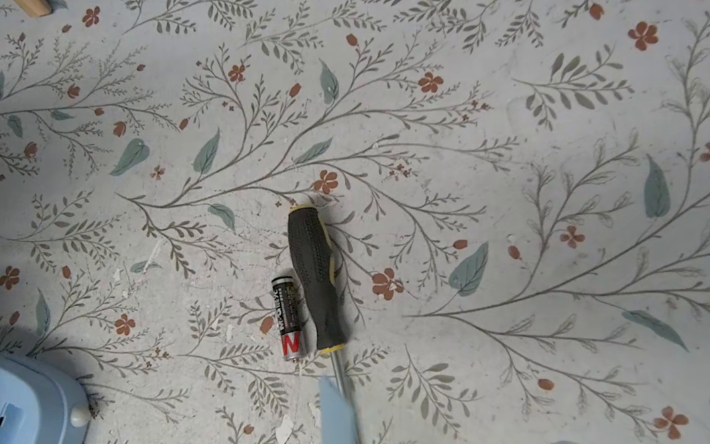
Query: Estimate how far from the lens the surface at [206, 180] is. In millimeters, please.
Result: 326 millimetres
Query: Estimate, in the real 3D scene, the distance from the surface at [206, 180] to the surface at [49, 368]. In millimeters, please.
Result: 154 millimetres
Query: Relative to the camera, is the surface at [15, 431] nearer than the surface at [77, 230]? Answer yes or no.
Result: Yes
